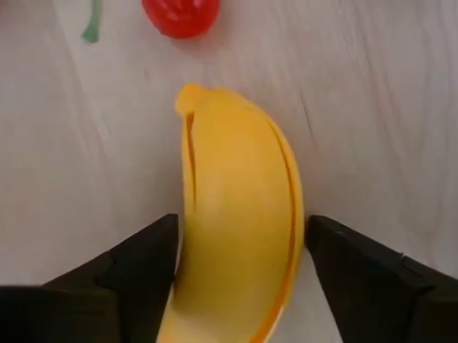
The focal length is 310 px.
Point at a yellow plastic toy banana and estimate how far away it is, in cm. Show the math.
Pixel: (242, 237)
Edge pixels: (185, 214), (303, 222)
Size in pixels = sqrt((303 - 185)^2 + (222 - 214)^2) = 118 px
Real size ≈ 3.3 cm
Depth = focal length * real size / size in pixels = 310 * 3.3 / 118 = 8.7 cm
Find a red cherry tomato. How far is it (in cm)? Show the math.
Pixel: (183, 18)
Edge pixels: (150, 19), (214, 19)
Size in pixels = 214 - 150 = 64 px
Real size ≈ 1.8 cm
Depth = focal length * real size / size in pixels = 310 * 1.8 / 64 = 8.7 cm
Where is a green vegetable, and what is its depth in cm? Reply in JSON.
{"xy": [90, 34], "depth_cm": 9.6}
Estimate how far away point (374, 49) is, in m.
0.085
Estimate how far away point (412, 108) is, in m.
0.086
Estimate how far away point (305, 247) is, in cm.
9.6
